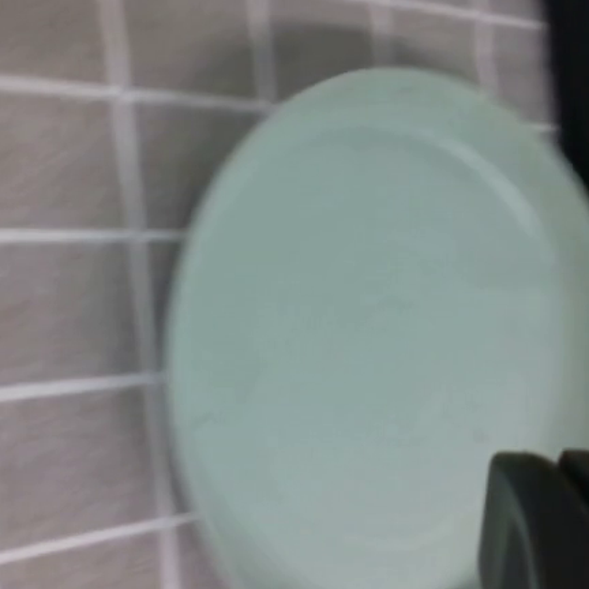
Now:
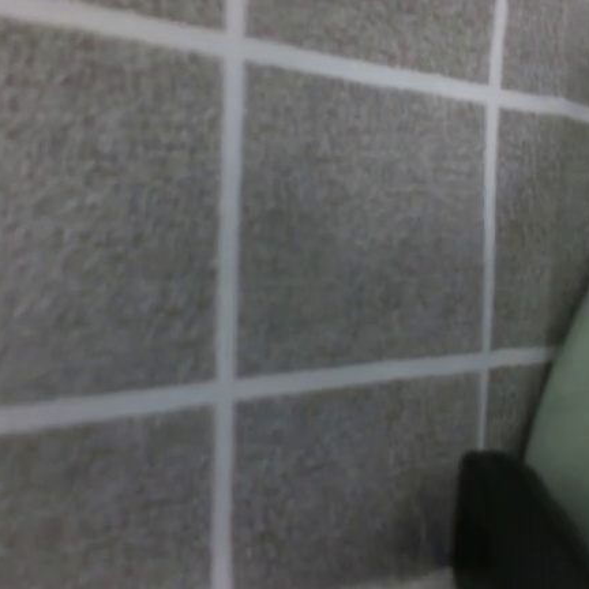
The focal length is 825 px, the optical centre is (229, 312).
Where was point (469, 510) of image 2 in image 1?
on the gripper
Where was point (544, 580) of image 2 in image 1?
on the gripper
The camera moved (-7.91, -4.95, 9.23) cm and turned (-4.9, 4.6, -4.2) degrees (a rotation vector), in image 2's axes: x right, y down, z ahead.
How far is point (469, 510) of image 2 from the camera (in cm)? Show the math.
Match in image 1: it moves with the camera, so can't triangulate
Estimated depth ≈ 10.5 cm
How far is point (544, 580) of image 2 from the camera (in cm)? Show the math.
Match in image 1: it moves with the camera, so can't triangulate
Estimated depth ≈ 8.0 cm
